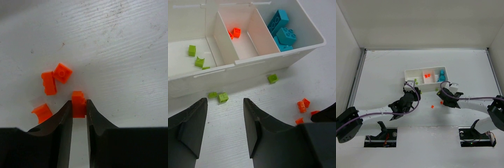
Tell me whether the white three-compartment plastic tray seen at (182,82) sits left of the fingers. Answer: Yep
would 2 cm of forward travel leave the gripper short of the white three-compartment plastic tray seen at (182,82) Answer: Yep
